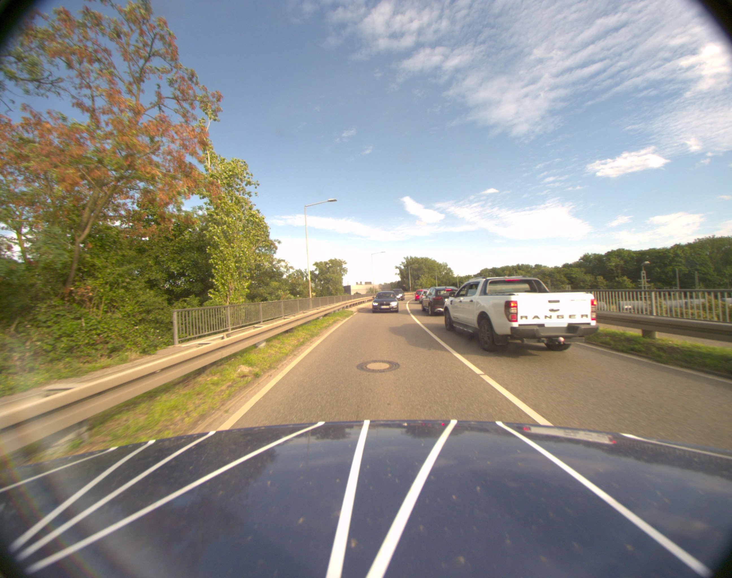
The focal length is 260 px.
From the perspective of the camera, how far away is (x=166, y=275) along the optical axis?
13.1m

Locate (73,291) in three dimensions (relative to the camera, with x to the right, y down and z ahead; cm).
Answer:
(-721, -1, 630)

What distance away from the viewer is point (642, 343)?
5.95m

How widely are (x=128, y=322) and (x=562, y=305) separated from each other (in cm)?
1072

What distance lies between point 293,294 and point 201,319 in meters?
12.5

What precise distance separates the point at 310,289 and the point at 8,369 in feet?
52.4

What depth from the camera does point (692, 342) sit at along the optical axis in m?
4.88

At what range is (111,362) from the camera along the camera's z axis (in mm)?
6511

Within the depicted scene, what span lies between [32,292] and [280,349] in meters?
5.45

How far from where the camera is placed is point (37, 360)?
5.52 metres

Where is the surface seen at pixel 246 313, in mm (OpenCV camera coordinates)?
(-6064, 1068, 12904)

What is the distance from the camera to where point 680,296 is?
24.4ft

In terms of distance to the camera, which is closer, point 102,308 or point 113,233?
point 102,308

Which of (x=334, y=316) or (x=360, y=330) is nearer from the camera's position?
(x=360, y=330)

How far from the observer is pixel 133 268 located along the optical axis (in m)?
7.43

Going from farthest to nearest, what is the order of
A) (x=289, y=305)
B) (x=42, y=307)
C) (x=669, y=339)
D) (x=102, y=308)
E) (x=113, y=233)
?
(x=289, y=305), (x=113, y=233), (x=102, y=308), (x=42, y=307), (x=669, y=339)

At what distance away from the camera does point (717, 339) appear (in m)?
4.55

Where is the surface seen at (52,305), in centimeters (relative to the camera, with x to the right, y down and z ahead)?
(-714, 32, 583)

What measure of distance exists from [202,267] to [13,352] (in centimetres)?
905

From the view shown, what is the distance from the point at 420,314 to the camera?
1584cm

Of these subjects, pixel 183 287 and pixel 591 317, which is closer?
pixel 591 317

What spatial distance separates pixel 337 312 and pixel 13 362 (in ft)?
40.2

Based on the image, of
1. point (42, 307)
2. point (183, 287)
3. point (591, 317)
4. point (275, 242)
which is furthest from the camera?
point (275, 242)
